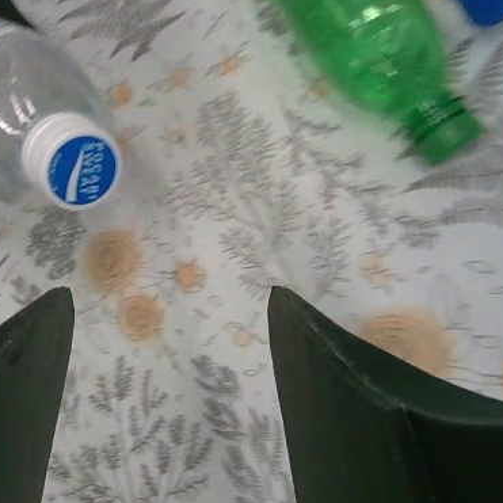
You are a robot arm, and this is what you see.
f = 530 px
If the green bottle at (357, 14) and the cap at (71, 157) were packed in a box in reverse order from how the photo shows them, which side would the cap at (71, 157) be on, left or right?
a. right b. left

a

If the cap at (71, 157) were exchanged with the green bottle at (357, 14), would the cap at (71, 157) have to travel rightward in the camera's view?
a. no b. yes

b

